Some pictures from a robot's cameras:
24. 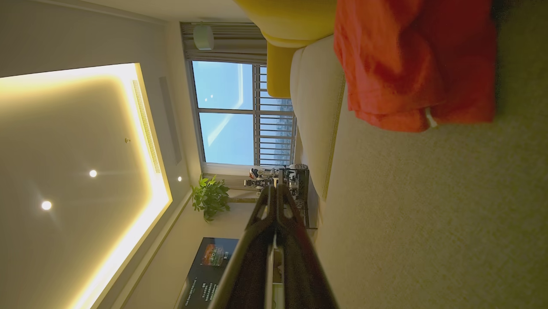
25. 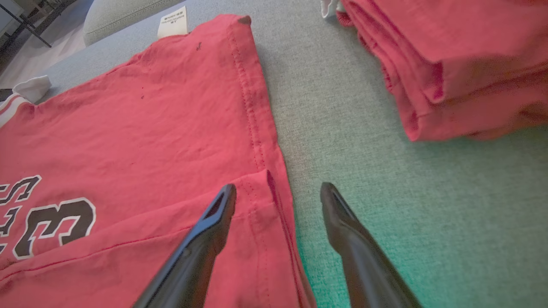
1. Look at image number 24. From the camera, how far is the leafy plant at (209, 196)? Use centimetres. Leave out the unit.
363
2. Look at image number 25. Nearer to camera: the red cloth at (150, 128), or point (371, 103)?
point (371, 103)
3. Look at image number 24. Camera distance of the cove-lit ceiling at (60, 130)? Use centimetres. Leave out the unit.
197
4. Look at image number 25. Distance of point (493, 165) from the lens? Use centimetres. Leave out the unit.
10
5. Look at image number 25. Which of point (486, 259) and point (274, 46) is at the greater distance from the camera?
point (274, 46)
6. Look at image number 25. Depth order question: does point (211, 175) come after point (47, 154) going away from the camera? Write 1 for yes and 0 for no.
0
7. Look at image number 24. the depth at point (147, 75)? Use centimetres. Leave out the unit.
307
